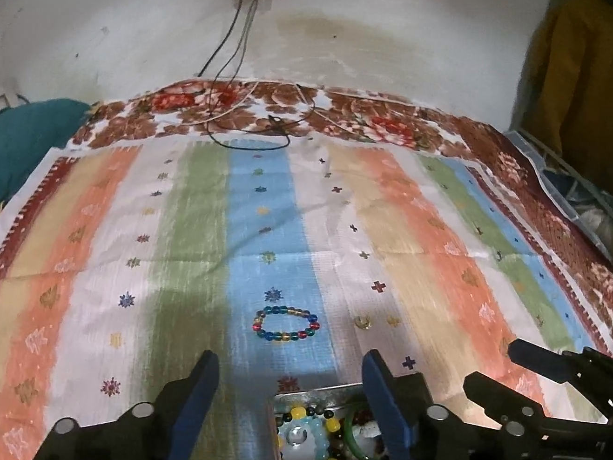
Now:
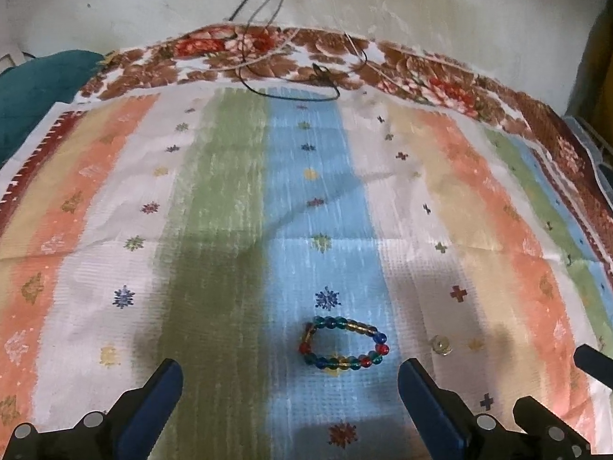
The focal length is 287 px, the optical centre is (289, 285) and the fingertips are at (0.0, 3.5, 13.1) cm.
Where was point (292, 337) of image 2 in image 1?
[248, 321]
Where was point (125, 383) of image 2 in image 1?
[129, 357]
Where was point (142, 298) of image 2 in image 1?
[140, 300]
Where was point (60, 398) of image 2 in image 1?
[76, 374]
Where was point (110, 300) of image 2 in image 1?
[116, 302]
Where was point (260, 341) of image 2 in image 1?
[225, 324]
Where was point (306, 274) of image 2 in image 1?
[257, 279]
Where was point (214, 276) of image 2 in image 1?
[192, 283]
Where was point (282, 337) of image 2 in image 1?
[241, 321]
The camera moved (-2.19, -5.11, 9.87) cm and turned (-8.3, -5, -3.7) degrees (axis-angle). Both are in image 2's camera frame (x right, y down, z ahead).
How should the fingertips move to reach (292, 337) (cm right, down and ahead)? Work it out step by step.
In image 1: (248, 321)
Lens distortion: small
With the camera's turn undone = (248, 321) rotated by (8.3, 5, 3.7) degrees = (273, 277)
Shift in y = 277 - 337 = -60 px
Pixels from centre = 277 - 285 = -8 px
Depth = (focal length * move down - pixels from centre * move ahead) / shift = (287 * (-5.11) - (-8) * 9.87) / (-60) = (-1466.57 - (-78.96)) / (-60) = -1387.61 / (-60) = 23.1 cm
Right of the camera = (x - centre x) * depth / focal length = (292 - 289) * 23.1 / 287 = 0.2 cm
Down from the camera = (y - centre y) * depth / focal length = (337 - 285) * 23.1 / 287 = 4.2 cm
From the fingertips = (right, down, depth) - fingertips = (0.2, 4.2, 23.1) - (0.0, 3.5, 13.1) = (0.2, 0.7, 10.0) cm
Between the fingers? no
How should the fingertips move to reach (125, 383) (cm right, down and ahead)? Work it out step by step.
In image 1: (129, 357)
Lens distortion: too large to triangulate
Estimated depth ~ 19.0 cm
Right of the camera ~ -13.0 cm
Down from the camera ~ 7.8 cm
From the fingertips = (right, down, depth) - fingertips = (-13.0, 7.8, 19.0) - (0.0, 3.5, 13.1) = (-13.0, 4.3, 5.9) cm
Between the fingers? no
